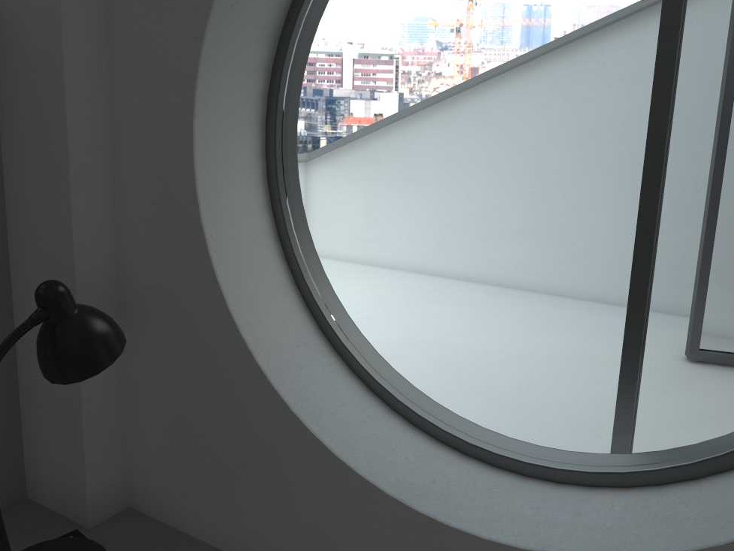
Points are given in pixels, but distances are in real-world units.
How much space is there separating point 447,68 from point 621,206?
563 inches

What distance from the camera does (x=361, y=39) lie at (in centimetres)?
3097

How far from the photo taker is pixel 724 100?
32.6 metres

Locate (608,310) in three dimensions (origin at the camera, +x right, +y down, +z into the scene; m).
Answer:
(7.31, 1.05, 20.21)

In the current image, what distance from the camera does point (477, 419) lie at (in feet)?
62.6

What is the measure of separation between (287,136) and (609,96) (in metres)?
9.74

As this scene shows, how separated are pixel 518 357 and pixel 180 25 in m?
19.2

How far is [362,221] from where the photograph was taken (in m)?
22.0

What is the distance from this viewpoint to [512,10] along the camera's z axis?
3068cm

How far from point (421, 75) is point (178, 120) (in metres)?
31.6

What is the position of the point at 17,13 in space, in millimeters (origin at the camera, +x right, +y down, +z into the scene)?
(-841, -632, 1580)

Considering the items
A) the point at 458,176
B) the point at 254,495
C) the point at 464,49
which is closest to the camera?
the point at 254,495

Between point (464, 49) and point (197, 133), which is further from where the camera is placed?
point (464, 49)

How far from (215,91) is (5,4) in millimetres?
570

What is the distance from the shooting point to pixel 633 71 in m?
19.4

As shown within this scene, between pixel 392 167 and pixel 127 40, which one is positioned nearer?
pixel 127 40

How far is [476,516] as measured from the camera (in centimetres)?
140

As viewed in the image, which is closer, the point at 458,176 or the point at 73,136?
the point at 73,136

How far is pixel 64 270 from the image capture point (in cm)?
166

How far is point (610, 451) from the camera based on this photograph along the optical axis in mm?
17519

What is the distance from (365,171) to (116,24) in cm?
2046

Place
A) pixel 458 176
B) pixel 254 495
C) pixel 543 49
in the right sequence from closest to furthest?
pixel 254 495 < pixel 543 49 < pixel 458 176

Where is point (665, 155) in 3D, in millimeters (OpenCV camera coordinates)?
(7836, -3146, 17368)
